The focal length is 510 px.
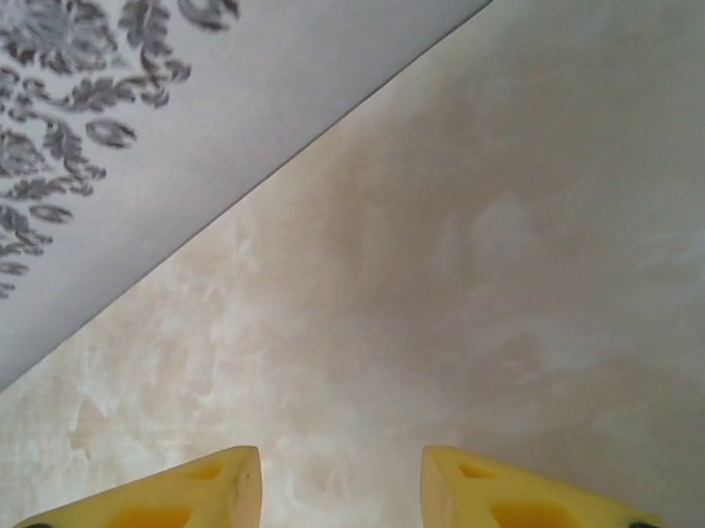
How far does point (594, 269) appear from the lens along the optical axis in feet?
0.296

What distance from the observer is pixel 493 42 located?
0.379 feet

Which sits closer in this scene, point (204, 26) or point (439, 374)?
point (439, 374)

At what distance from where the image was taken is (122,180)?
0.185 meters

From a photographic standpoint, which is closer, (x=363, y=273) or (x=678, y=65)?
(x=678, y=65)

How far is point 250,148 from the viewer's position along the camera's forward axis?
17.7 centimetres

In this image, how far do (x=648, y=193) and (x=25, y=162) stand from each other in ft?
0.596

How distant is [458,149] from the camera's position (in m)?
0.116

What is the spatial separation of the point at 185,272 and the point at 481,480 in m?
0.151

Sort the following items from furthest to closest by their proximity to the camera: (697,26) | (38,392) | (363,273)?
(38,392) > (363,273) > (697,26)

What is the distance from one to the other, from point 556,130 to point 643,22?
2.2cm

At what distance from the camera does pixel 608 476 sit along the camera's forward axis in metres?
0.082

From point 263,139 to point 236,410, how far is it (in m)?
0.090

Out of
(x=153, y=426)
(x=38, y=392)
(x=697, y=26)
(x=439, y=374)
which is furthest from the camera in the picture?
(x=38, y=392)

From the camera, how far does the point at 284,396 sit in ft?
0.465

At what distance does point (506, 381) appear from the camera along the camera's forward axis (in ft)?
0.319

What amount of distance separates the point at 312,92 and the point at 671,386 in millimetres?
123

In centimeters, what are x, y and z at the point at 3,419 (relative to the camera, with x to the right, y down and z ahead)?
(-25.6, 11.4, 35.9)

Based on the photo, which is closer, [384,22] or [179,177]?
[384,22]

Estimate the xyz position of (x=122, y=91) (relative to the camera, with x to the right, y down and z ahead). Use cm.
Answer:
(-6.7, -5.1, 14.8)

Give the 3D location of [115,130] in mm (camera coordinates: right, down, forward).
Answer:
(-76, -43, 162)

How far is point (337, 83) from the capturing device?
0.510 feet

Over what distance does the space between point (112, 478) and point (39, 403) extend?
0.421ft
